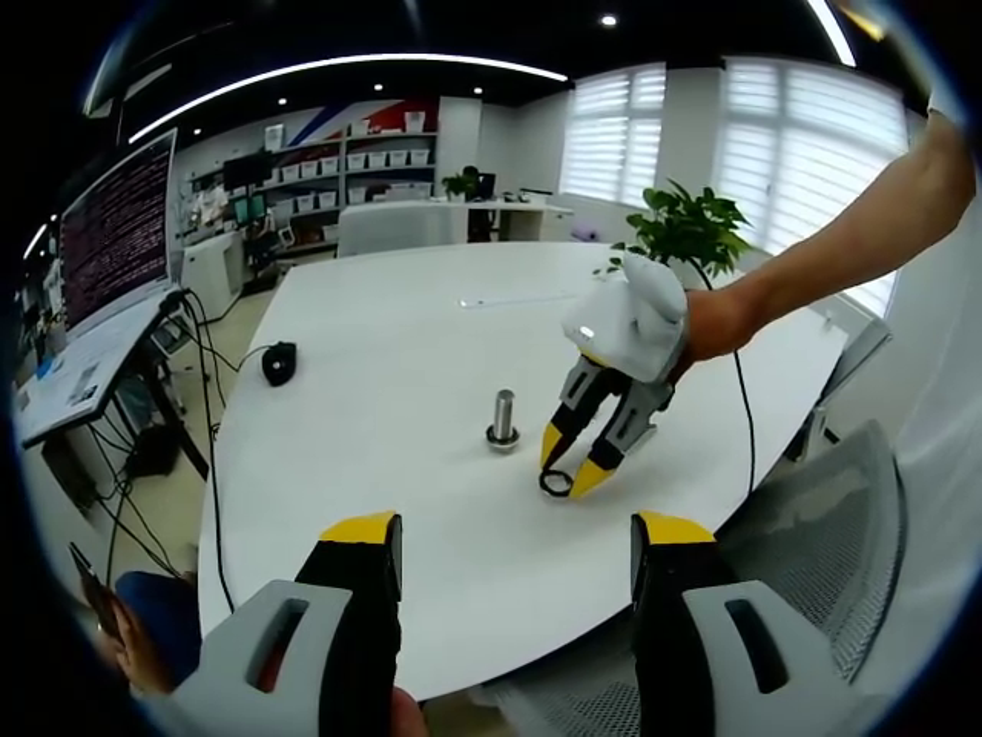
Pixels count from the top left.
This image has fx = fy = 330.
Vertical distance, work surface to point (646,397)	124 mm
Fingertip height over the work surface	151 mm
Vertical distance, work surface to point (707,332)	181 mm
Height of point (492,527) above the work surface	0 mm
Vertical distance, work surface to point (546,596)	0 mm
